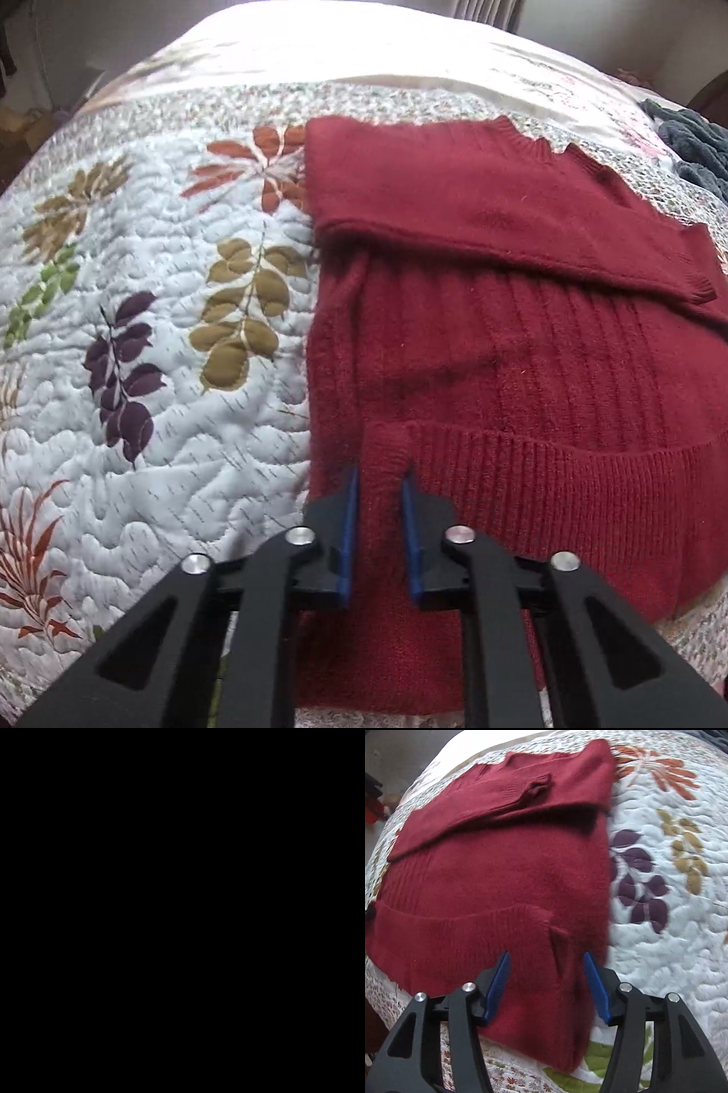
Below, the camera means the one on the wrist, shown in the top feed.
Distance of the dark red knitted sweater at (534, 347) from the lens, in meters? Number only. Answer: 0.17
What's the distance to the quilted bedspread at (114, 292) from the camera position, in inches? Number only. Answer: 6
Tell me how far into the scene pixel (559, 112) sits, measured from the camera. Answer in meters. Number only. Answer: 0.40
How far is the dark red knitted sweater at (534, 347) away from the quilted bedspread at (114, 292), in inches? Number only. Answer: 9
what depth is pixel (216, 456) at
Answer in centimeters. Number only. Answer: 13
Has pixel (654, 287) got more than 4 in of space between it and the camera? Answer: yes
